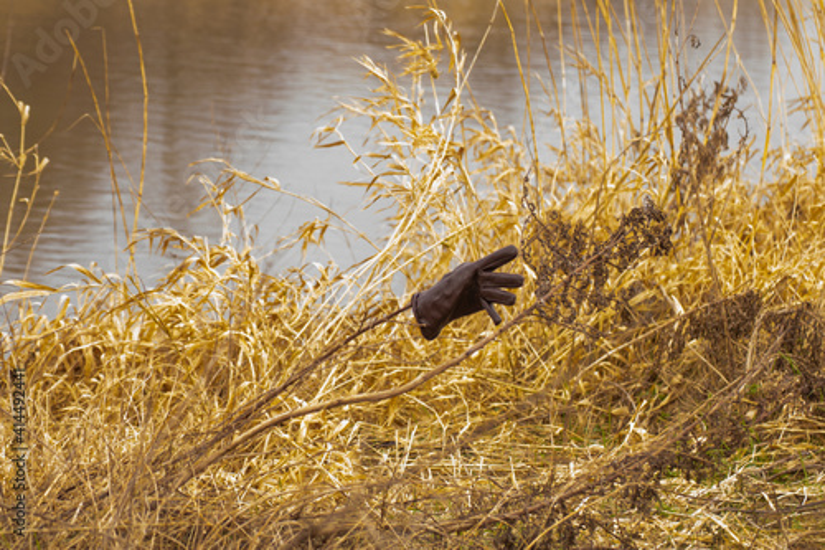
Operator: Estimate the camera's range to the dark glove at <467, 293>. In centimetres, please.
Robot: Roughly 303.2 centimetres
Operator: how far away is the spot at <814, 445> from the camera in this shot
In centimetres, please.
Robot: Roughly 389.3 centimetres
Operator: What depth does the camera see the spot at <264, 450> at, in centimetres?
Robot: Roughly 383.0 centimetres
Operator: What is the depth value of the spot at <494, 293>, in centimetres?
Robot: Roughly 297.3 centimetres
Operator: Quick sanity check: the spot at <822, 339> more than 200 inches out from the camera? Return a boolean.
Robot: False
